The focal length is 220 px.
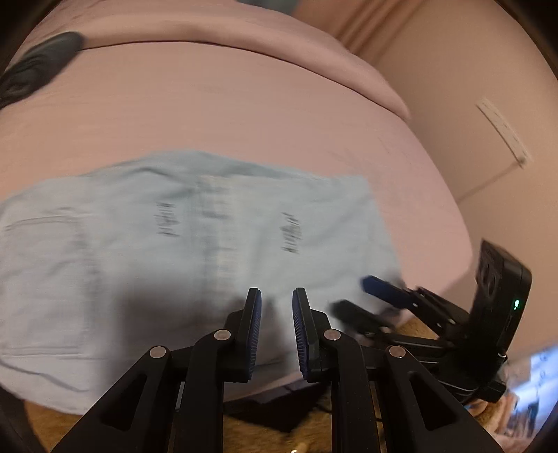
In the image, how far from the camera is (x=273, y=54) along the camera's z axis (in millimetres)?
453

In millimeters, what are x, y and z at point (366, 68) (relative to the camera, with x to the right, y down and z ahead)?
(361, -694, 623)

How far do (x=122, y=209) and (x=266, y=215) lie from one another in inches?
4.77

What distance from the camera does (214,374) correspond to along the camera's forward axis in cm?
5.6

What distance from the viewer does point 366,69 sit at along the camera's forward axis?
0.59m

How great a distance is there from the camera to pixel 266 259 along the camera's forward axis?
17.3cm

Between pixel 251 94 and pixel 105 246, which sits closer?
pixel 105 246

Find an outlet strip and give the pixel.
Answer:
(502, 132)

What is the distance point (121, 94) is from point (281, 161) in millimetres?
271

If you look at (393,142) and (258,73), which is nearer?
(258,73)

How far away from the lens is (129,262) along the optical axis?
0.401ft

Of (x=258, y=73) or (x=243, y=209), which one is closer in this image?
(x=243, y=209)

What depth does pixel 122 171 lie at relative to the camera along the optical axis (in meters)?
0.14

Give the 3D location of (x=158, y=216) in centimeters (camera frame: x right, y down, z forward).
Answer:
(-9.1, -1.7, 14.8)

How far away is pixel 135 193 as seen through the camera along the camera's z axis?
143 mm

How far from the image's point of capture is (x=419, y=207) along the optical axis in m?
0.39

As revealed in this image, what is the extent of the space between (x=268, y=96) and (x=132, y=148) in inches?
10.14

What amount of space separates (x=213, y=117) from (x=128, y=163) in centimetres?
14.5
